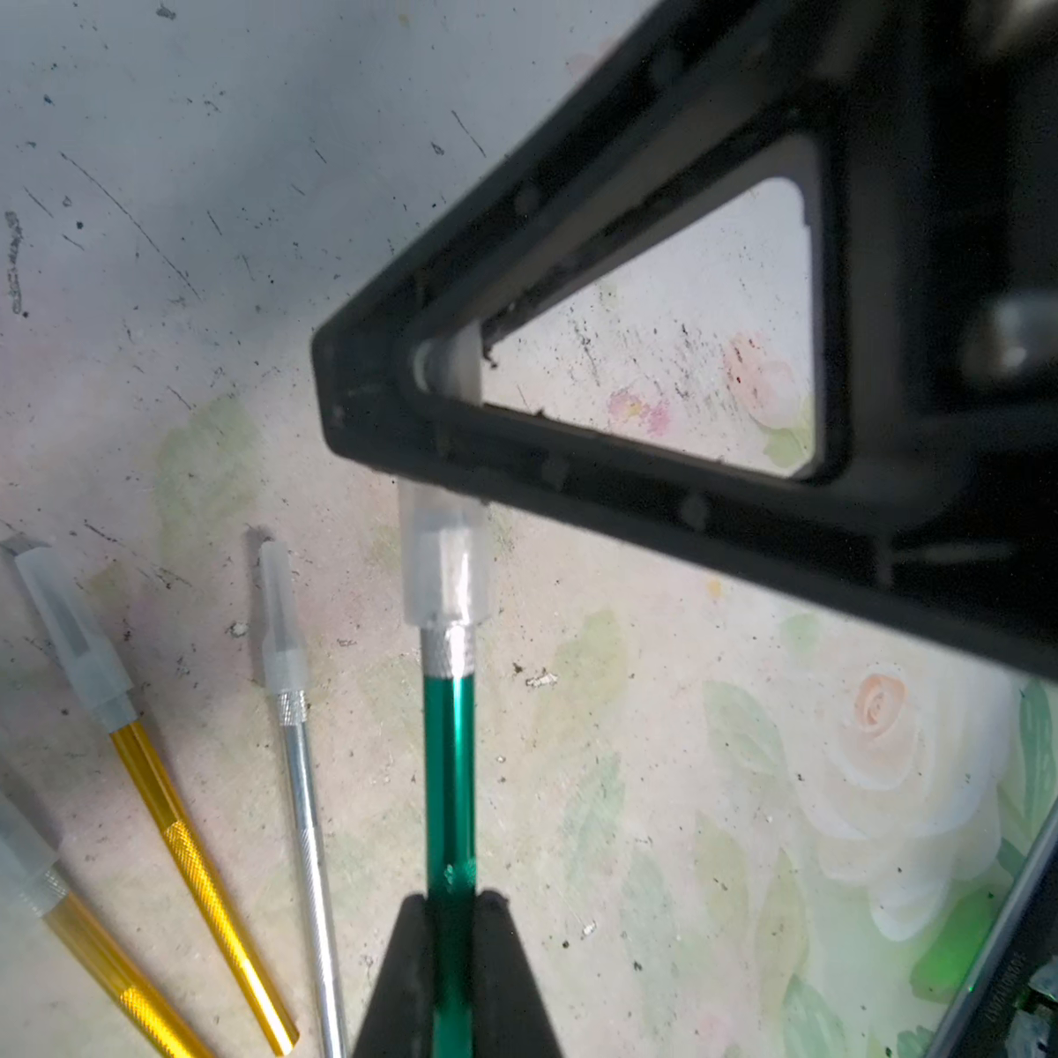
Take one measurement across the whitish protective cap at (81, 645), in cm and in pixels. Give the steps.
True size ≈ 4.6 cm
Edges: (31, 549), (123, 725)
Apparent size = √((123 − 31)² + (725 − 549)²) = 199 px
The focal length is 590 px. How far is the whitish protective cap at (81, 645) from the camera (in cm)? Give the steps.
Distance = focal length × true size ÷ apparent size = 590 × 4.6 ÷ 199 = 13.6 cm
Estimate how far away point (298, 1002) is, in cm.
16.4
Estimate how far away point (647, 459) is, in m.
0.068
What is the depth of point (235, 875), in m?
0.162
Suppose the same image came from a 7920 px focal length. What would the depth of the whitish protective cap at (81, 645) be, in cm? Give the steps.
Distance = focal length × true size ÷ apparent size = 7920 × 4.6 ÷ 199 = 183.1 cm
